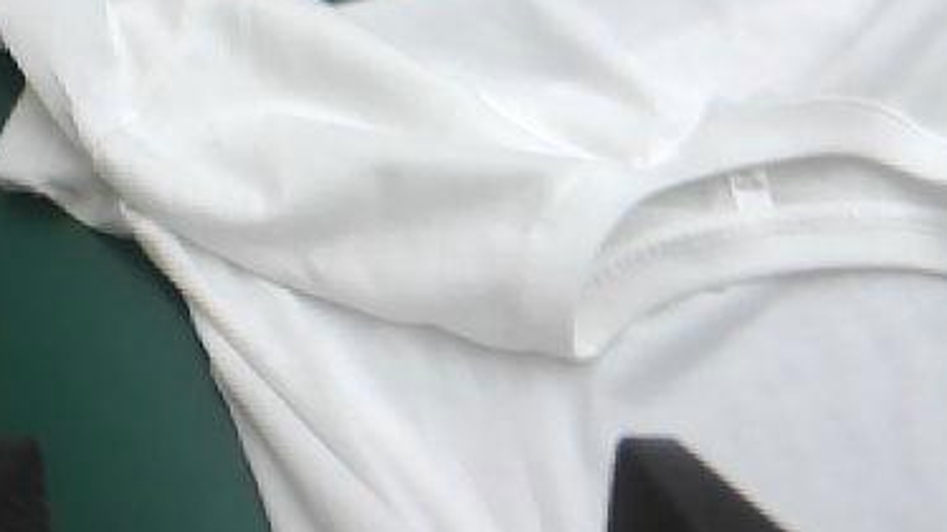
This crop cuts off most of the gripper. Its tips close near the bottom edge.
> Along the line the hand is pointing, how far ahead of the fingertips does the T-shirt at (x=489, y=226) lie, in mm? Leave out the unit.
340
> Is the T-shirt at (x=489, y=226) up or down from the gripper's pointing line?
down
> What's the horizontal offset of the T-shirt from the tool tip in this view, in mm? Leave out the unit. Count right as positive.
65
